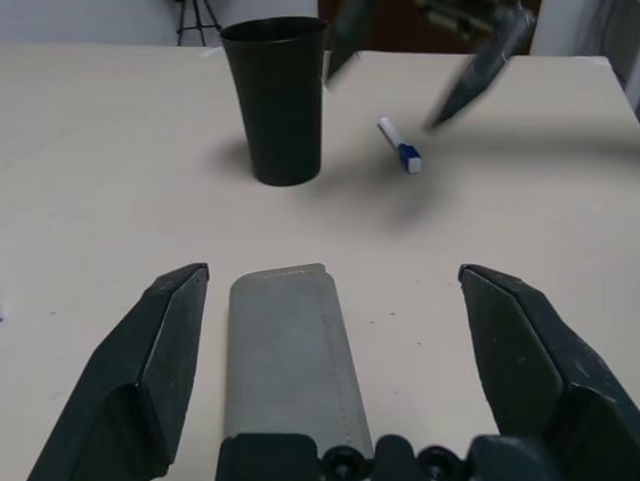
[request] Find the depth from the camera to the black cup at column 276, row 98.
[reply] Looks like 32.7 centimeters.
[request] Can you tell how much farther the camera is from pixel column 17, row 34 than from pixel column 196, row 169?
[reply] Approximately 105.9 centimeters.
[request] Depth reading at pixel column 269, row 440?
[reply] Estimated at 6.3 centimeters.
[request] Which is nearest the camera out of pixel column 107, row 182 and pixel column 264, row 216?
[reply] Going with pixel column 264, row 216.
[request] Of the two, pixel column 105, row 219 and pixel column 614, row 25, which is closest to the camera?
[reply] It looks like pixel column 105, row 219 is nearer.
